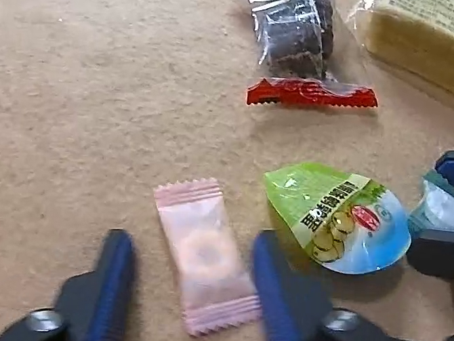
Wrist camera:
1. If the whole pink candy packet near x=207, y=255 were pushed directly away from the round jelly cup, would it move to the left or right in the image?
left
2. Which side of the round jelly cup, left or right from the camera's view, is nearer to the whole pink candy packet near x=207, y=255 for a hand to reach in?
left
